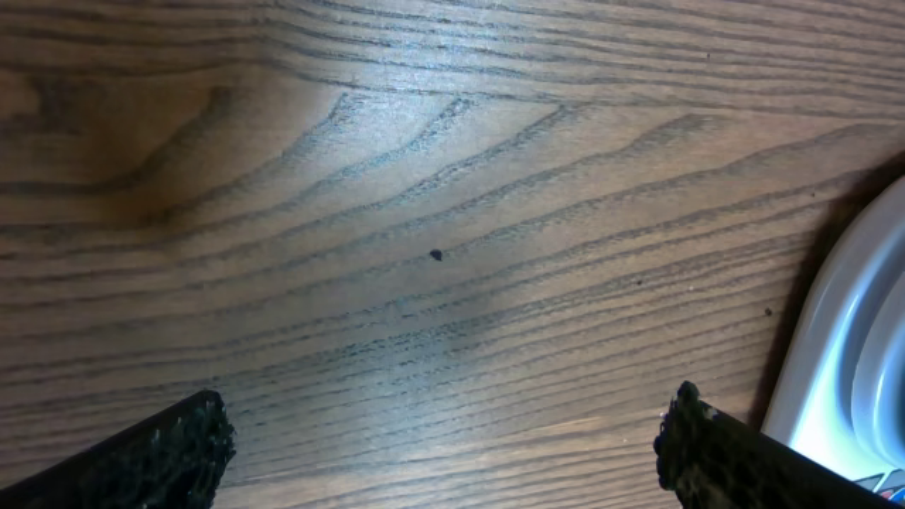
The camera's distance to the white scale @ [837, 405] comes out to 7.9 inches.
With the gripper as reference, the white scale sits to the right.
